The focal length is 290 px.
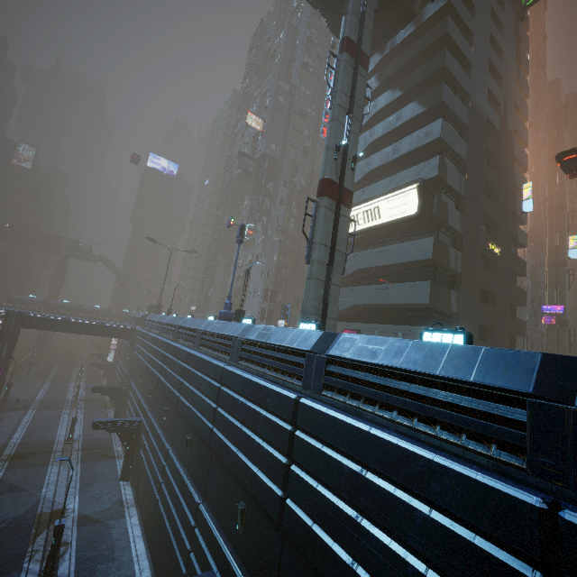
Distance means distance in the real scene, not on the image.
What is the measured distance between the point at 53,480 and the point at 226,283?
3685 cm

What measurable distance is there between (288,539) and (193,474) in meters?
8.12

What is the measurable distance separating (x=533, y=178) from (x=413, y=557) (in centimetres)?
5707

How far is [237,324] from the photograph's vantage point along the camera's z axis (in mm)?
15961

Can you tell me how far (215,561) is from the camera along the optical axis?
1073 centimetres

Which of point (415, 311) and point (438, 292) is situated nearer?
point (438, 292)

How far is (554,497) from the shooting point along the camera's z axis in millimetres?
4316

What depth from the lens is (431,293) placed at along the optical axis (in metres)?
18.6

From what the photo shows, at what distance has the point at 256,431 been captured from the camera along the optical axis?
34.0 ft

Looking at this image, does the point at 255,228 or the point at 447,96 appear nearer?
the point at 447,96

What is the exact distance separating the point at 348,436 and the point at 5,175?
110 m

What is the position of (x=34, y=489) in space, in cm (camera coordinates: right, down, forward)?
(-1869, 1484, 2125)

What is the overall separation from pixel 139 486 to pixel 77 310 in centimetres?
5624

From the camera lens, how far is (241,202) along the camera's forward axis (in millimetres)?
58031

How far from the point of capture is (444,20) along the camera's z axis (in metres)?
22.4

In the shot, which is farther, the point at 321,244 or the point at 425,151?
the point at 425,151

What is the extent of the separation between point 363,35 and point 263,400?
2141 cm

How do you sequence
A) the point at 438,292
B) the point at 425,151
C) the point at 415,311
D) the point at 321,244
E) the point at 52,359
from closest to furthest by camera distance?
the point at 321,244 < the point at 438,292 < the point at 415,311 < the point at 425,151 < the point at 52,359

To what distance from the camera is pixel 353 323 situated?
23172mm

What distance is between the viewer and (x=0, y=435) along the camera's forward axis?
2856cm

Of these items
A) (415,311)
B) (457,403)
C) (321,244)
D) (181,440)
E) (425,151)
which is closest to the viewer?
(457,403)

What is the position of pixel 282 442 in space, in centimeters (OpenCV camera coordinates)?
(-18, 483, 906)

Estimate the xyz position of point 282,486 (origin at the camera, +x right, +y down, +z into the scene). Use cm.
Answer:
(-18, 593, 864)
